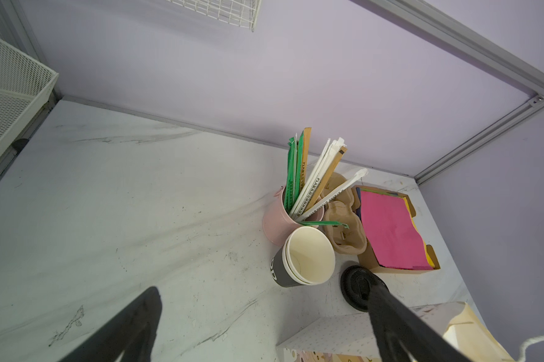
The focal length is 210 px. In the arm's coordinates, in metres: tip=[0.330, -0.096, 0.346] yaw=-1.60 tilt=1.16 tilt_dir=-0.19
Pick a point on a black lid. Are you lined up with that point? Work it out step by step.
Black lid: at (358, 279)
Spot straight below the gripper: (200, 337)
Offset right in the image ≈ 0.321 m
Offset up in the image ≈ 0.102 m
Image right, in the arm's axes = (cos(yaw), sin(yaw)) = (cos(-1.60), sin(-1.60)) = (-0.029, -1.000)
Image up, in the arm's axes = (-sin(yaw), cos(yaw)) = (1.000, -0.029)
Move = offset right * image right + offset up * image up = 0.321 * (-0.029, -1.000) + 0.102 * (1.000, -0.029) = (0.093, -0.324) m
Target = tip + move = (0.330, -0.096) + (0.093, -0.324) = (0.423, -0.420) m
Distance to move = sqrt(0.093^2 + (-0.324)^2) = 0.337 m
Lined up (within 0.02 m)? 0.337 >= 0.02, so no
